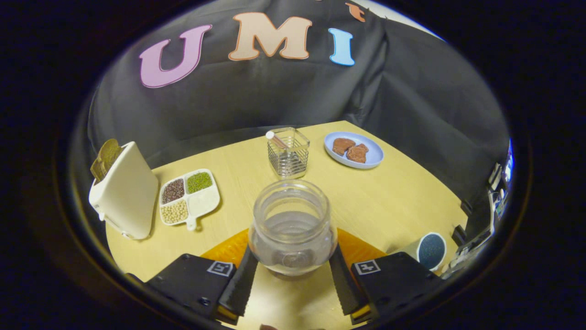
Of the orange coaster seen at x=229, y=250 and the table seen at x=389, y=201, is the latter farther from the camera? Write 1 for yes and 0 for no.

1

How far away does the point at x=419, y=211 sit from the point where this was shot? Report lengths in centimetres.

29.7cm

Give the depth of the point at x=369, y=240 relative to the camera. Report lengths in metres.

0.227m

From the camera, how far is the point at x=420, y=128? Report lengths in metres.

0.727m

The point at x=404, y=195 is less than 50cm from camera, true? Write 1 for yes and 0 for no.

1

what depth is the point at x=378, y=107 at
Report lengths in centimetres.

93.9cm

